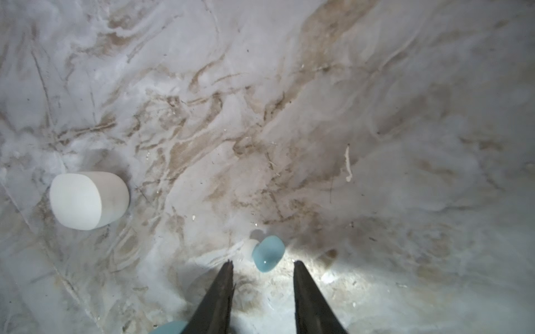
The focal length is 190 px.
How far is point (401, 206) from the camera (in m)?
0.10
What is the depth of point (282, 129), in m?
0.11
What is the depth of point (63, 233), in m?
0.19
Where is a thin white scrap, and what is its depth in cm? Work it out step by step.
Location: (348, 165)
Endpoints: (347, 146), (349, 181)
Size in pixels = √((349 - 347)² + (181 - 146)²) = 35 px
True size ≈ 1.9 cm
Distance from the camera = focal length · true size / size in pixels = 190 · 1.9 / 35 = 10.3 cm
